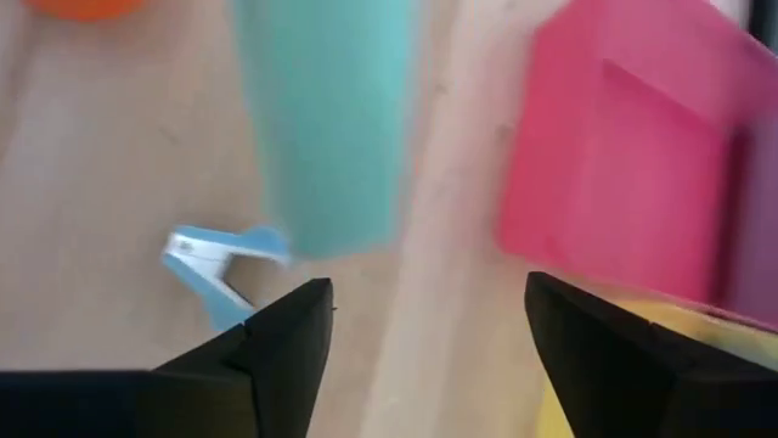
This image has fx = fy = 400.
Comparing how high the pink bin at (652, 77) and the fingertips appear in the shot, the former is higher.
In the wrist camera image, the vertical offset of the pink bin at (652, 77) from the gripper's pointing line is 0.054 meters up.
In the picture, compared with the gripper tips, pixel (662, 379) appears lower.
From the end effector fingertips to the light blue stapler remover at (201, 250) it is 0.116 meters.
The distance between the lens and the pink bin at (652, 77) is 0.317 meters.
